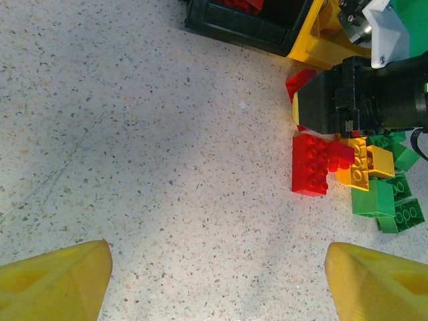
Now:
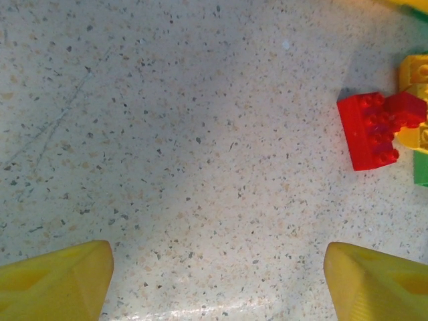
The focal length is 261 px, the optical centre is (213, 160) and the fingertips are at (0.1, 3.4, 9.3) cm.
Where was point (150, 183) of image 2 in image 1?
[132, 217]
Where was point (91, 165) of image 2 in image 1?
[85, 204]
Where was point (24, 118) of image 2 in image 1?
[36, 168]
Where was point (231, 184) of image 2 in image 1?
[197, 217]
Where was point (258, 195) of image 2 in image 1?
[219, 226]
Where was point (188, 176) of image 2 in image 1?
[162, 211]
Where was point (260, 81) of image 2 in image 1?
[221, 134]
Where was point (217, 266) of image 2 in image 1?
[185, 284]
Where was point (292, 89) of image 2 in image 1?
[247, 139]
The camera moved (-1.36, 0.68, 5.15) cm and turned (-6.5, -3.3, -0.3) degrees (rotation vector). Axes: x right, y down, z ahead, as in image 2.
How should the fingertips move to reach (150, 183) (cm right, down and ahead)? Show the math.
Same point in image 1: (132, 217)
Lens distortion: small
With the camera's turn undone = (132, 217) rotated by (6.5, 3.3, 0.3) degrees = (149, 186)
Shift in y = 186 - 183 = 3 px, too small to triangulate
Depth ≈ 16.1 cm
Right of the camera = (x - centre x) · depth / focal length = (150 - 213) · 16.1 / 261 = -3.9 cm
Down from the camera = (y - centre y) · depth / focal length = (183 - 160) · 16.1 / 261 = 1.4 cm
Offset = (right, down, depth) - fingertips = (-3.9, 1.4, 16.1) - (0.1, 3.4, 9.3) = (-4.0, -2.0, 6.8) cm
Would closing now pinch that exact spot? no
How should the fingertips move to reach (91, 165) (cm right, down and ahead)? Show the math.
Same point in image 1: (85, 204)
Lens distortion: small
With the camera's turn undone = (85, 204) rotated by (6.5, 3.3, 0.3) degrees = (104, 173)
Shift in x = 104 - 91 = 13 px
Pixels from centre = 104 - 213 = -109 px
Depth = (focal length · move right - pixels from centre · move ahead) / shift = (261 · (-1.36) - (-109) · 5.15) / 13 = (-354.96 - (-561.35)) / 13 = 206.39 / 13 = 15.9 cm
Right of the camera = (x - centre x) · depth / focal length = (91 - 213) · 15.9 / 261 = -7.4 cm
Down from the camera = (y - centre y) · depth / focal length = (165 - 160) · 15.9 / 261 = 0.3 cm
Offset = (right, down, depth) - fingertips = (-7.4, 0.3, 15.9) - (0.1, 3.4, 9.3) = (-7.5, -3.1, 6.6) cm
Would closing now pinch that exact spot? no
